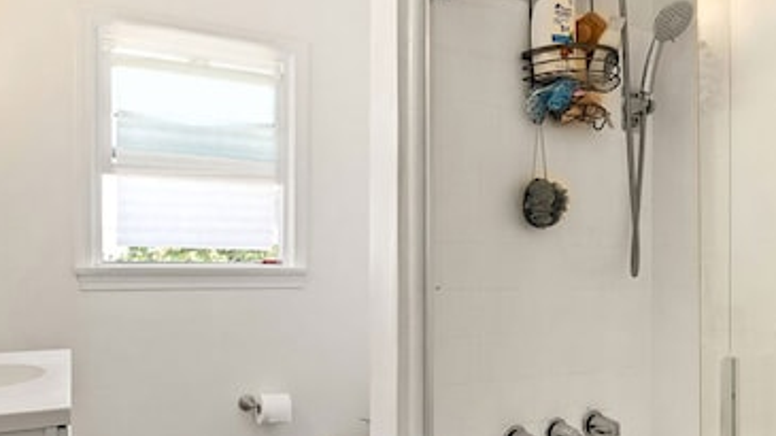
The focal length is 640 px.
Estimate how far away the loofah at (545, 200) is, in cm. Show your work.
Endpoints: (544, 178), (544, 229)
Physical span ~ 12.4 cm
Apparent span = 229 - 178 = 51 px
Distance = focal length * physical span / apparent span = 640 * 12.4 / 51 = 155.6 cm
